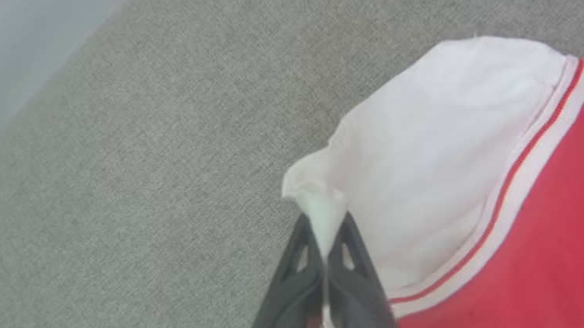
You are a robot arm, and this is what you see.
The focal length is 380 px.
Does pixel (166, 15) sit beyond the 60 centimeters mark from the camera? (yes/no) no
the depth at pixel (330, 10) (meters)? 0.214 meters
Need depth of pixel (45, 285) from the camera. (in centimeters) 23.6 centimeters
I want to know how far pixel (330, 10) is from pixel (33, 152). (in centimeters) 20.6 centimeters
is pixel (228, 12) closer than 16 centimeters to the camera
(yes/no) no
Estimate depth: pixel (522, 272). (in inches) 6.3 inches
